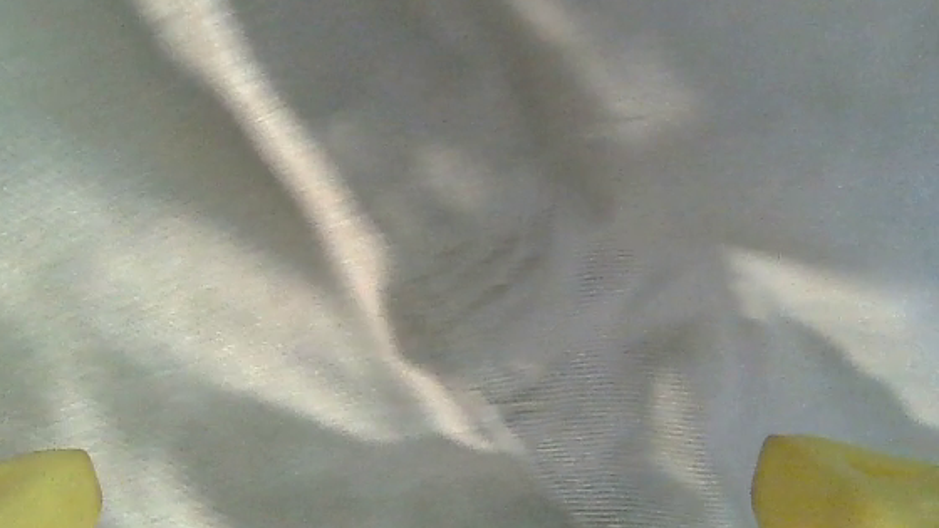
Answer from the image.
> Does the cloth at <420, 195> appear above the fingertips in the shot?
yes
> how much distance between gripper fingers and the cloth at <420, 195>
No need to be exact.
6 cm
